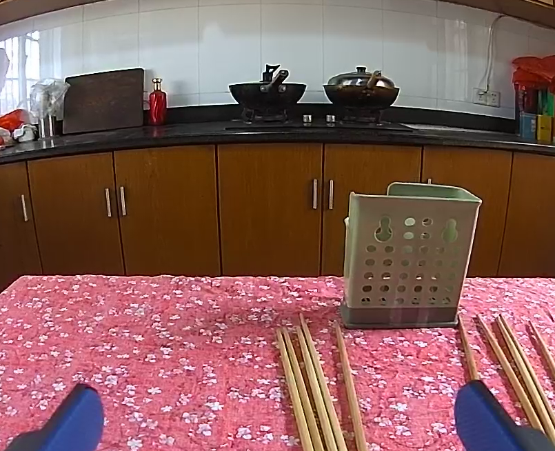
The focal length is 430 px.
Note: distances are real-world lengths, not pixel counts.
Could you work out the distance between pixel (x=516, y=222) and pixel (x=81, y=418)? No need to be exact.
Best guess: 1.8 m.
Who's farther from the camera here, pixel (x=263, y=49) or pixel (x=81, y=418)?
Pixel (x=263, y=49) is more distant.
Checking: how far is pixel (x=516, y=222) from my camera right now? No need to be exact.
1.6 m or so.
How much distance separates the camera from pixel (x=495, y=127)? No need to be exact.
About 2.0 m from the camera.
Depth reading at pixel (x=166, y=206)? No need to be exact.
Roughly 1.5 m from the viewpoint.
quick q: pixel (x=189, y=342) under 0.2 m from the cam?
nope
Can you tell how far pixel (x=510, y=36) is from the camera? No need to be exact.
About 1.9 m.
